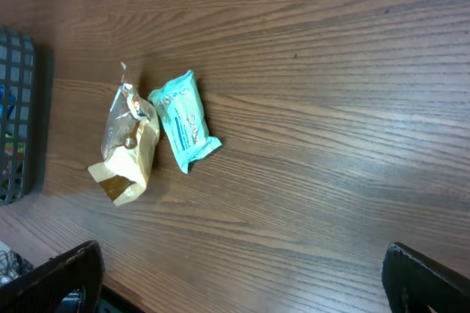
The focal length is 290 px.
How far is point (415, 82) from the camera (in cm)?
29.2
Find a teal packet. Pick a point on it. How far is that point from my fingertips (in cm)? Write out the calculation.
Where the fingertips would meet: at (240, 257), depth ~ 9.5 cm
Teal packet: at (175, 99), depth ~ 40.4 cm
Ahead = object depth - fingertip depth = 40.4 - 9.5 = 30.9 cm
Right of the fingertips ~ -9.2 cm
Down from the fingertips ~ -10.7 cm
Total distance = sqrt(ahead**2 + right**2 + down**2) = sqrt(30.9**2 + (-9.2)**2 + (-10.7)**2) = 34.0 cm
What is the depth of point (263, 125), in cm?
37.5
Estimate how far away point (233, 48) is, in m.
0.398
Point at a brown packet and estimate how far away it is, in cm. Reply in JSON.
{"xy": [121, 174], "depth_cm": 41.5}
